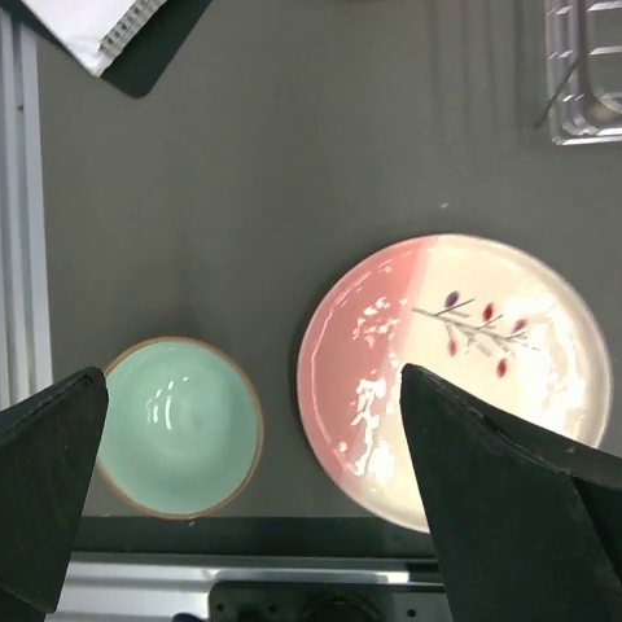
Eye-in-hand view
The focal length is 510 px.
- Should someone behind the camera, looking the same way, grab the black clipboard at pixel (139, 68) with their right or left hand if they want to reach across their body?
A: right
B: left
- A
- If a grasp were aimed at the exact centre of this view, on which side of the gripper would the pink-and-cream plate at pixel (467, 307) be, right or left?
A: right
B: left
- A
